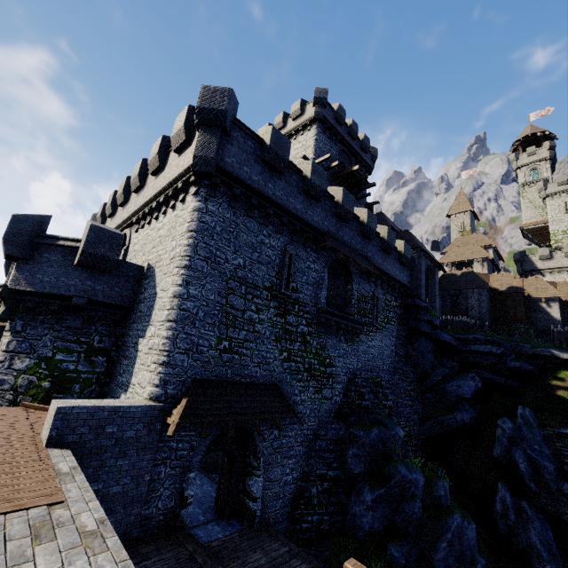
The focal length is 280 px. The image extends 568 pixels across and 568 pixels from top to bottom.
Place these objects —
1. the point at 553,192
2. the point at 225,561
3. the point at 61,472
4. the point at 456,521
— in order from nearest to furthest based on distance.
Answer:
the point at 61,472 < the point at 225,561 < the point at 456,521 < the point at 553,192

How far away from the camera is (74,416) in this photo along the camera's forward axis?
26.0 feet

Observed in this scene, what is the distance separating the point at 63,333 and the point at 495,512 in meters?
25.7

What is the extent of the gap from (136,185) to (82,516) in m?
16.9

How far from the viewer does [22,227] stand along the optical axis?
12.3 meters

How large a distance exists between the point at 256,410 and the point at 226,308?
14.3 ft

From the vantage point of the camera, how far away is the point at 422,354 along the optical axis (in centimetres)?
2377

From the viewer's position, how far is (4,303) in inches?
476

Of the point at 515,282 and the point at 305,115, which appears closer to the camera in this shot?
the point at 305,115

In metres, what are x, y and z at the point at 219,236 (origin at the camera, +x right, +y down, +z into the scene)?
(-2.71, -2.00, 11.96)

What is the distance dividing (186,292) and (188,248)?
177 cm

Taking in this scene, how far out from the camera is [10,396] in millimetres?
11414

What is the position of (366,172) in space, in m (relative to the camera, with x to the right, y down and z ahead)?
(9.72, -13.19, 33.62)

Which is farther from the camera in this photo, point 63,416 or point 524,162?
point 524,162

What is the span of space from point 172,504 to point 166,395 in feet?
11.9

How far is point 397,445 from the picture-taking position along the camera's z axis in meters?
15.6

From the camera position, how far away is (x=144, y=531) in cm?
894

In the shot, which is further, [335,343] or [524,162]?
[524,162]

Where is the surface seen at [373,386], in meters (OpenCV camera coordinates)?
(5.91, 6.80, 18.83)

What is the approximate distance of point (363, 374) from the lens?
18.4 m

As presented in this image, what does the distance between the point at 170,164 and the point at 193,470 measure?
44.3 feet

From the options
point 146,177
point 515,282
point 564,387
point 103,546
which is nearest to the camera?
point 103,546

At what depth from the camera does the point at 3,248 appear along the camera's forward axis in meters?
11.8
